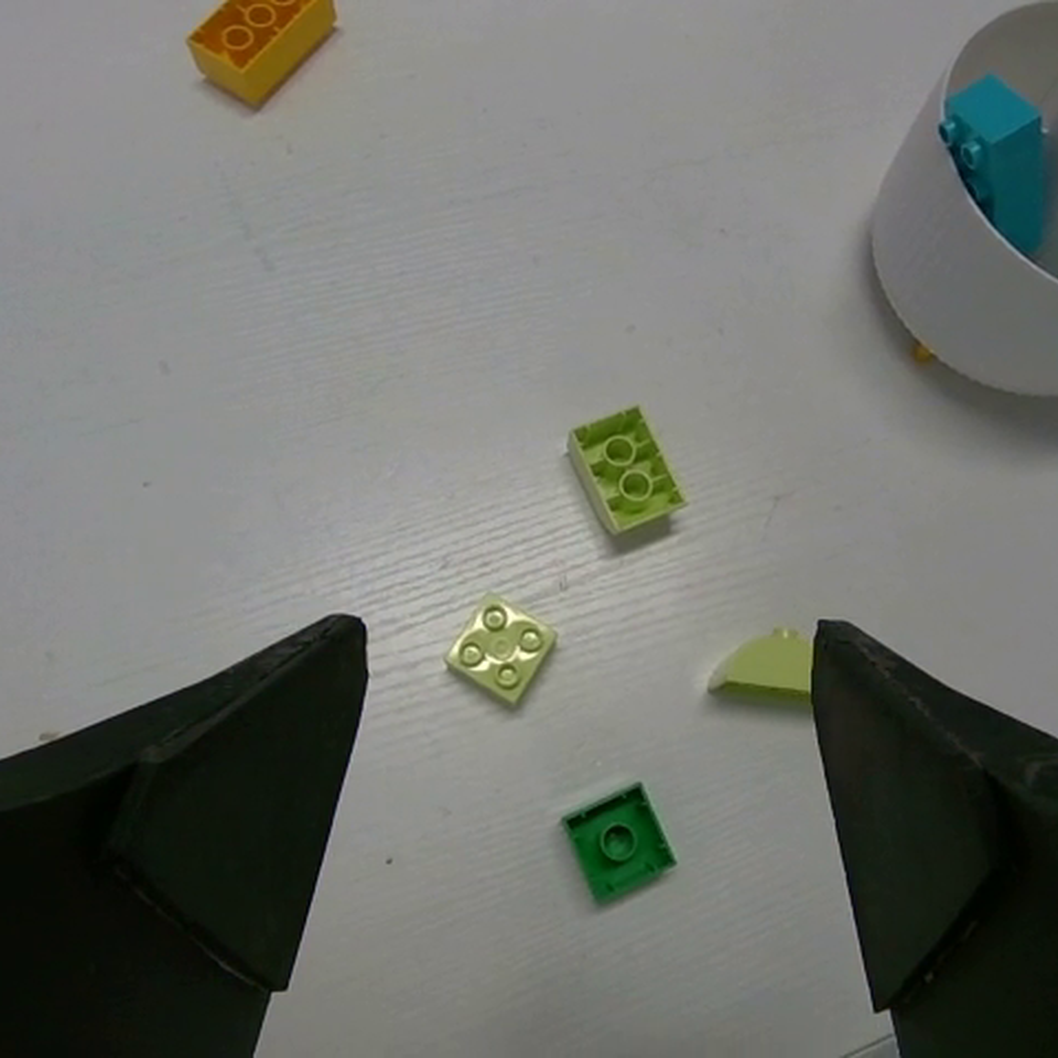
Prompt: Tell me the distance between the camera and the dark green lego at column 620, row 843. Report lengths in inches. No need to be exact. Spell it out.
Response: twelve inches

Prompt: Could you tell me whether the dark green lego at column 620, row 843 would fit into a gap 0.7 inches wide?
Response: no

